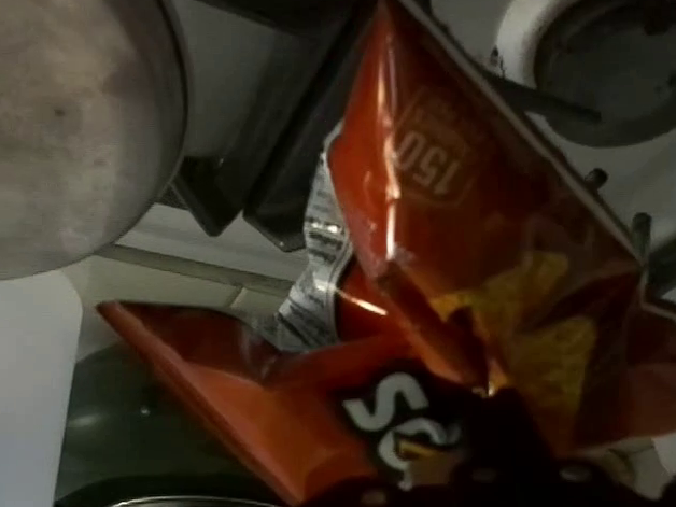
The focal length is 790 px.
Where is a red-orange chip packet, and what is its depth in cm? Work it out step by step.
Position in the image: (503, 265)
Endpoints: (411, 339), (581, 180)
Size in the image = sqrt((581 - 411)^2 + (339 - 180)^2) = 233 px
Actual size ≈ 4.6 cm
Distance from the camera = focal length * actual size / size in the image = 790 * 4.6 / 233 = 15.6 cm
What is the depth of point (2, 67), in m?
0.154
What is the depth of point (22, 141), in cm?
17.3
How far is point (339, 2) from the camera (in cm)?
24.5
